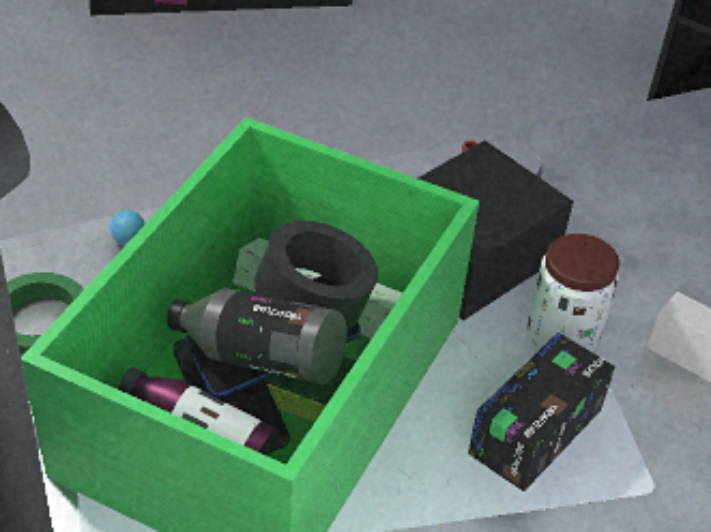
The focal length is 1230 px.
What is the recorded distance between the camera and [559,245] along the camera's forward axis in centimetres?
124.1

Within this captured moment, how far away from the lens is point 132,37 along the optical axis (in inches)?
113.52

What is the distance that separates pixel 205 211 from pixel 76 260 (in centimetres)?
20.3

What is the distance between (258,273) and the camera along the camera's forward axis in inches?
45.97

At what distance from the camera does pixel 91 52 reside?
2.83m

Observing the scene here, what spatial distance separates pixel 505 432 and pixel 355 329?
0.18m

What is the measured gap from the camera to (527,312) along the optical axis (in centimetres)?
133.2

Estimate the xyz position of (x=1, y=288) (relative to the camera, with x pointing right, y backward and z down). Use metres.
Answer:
(-0.162, -0.557, 0.010)

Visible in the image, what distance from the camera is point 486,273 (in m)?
1.29

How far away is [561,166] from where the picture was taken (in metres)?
1.51

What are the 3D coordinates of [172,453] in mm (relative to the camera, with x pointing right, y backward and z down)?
(-151, -1004, 155)

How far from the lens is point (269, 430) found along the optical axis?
1.10 meters

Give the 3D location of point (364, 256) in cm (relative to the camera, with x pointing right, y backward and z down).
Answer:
(0.8, -119.0, -0.9)

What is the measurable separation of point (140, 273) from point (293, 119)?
158.4 cm

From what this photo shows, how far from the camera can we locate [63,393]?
3.362ft
